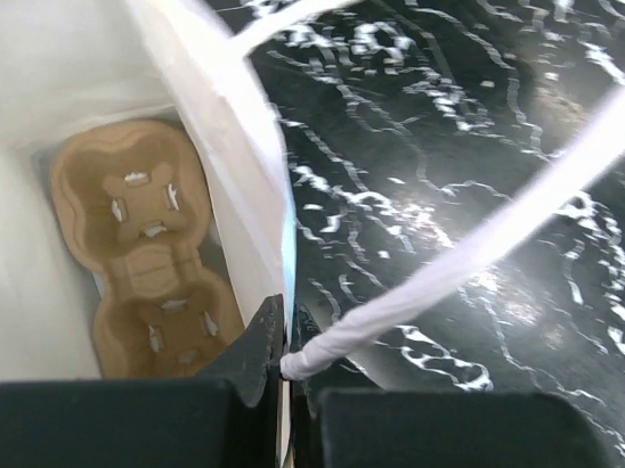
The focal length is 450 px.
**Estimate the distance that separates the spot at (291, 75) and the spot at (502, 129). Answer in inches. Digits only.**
6.8

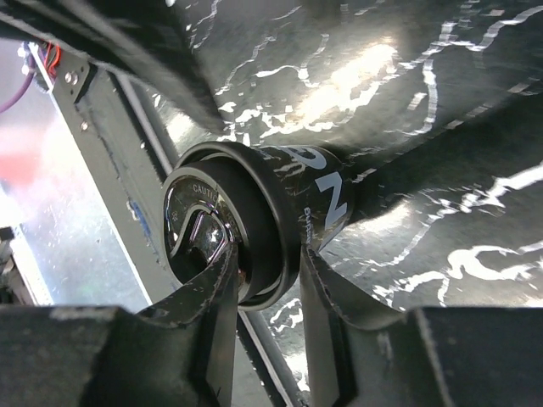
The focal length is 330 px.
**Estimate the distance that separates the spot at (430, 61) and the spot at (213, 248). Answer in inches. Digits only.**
6.1

